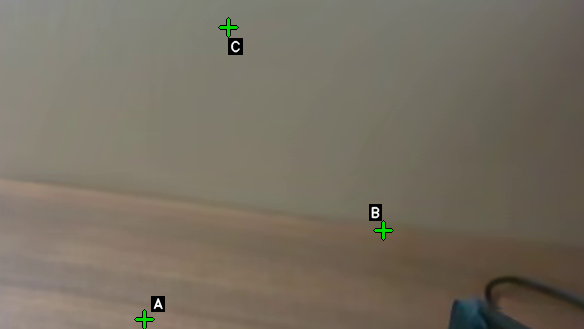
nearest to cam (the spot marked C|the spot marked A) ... spot marked A
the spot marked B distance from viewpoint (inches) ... 25.5
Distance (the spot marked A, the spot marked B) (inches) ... 13.0
